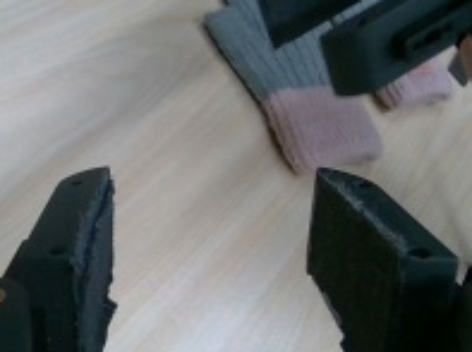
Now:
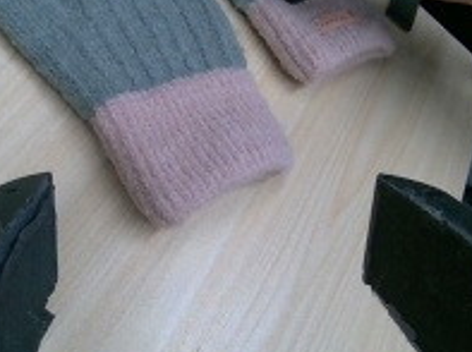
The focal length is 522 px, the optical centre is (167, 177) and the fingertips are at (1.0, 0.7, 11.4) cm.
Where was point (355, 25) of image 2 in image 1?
[431, 74]
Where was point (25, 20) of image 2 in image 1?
[228, 33]
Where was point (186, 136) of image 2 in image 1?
[322, 121]
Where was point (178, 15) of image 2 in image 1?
[316, 46]
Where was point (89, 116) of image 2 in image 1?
[263, 99]
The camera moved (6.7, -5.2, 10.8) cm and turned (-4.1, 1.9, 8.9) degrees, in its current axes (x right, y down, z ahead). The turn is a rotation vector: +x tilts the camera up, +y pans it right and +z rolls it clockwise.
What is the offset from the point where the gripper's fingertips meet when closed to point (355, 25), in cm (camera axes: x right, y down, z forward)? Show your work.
Match in image 1: (431, 74)
Lens distortion: small
Without the rotation = (431, 74) rotated by (4.1, -1.9, -8.9) degrees = (393, -2)
Disparity in x = 393 - 355 = 38 px
Pixels from centre = 393 - 167 = 226 px
Depth = (focal length * move right - pixels from centre * move ahead) / disparity = (522 * 6.7 - 226 * 10.8) / 38 = (3497.4 - 2440.8) / 38 = 1056.6 / 38 = 27.8 cm
Right of the camera = (x - centre x) * depth / focal length = (355 - 167) * 27.8 / 522 = 10.0 cm
Down from the camera = (y - centre y) * depth / focal length = (25 - 177) * 27.8 / 522 = -8.1 cm
From the fingertips = (right, down, depth) - fingertips = (10.0, -8.1, 27.8) - (1.0, 0.7, 11.4) = (9.0, -8.8, 16.4) cm
Would the fingertips close on that exact spot? no
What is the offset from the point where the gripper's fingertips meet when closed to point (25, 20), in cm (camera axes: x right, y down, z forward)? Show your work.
Match in image 1: (228, 33)
Lens distortion: small
Without the rotation = (228, 33) rotated by (4.1, -1.9, -8.9) degrees = (185, -14)
Disparity in x = 185 - 25 = 160 px
Pixels from centre = 185 - 167 = 18 px
Depth = (focal length * move right - pixels from centre * move ahead) / disparity = (522 * 6.7 - 18 * 10.8) / 160 = (3497.4 - 194.4) / 160 = 3303 / 160 = 20.6 cm
Right of the camera = (x - centre x) * depth / focal length = (25 - 167) * 20.6 / 522 = -5.6 cm
Down from the camera = (y - centre y) * depth / focal length = (20 - 177) * 20.6 / 522 = -6.2 cm
From the fingertips = (right, down, depth) - fingertips = (-5.6, -6.2, 20.6) - (1.0, 0.7, 11.4) = (-6.6, -6.9, 9.2) cm
Would the fingertips close on that exact spot? no
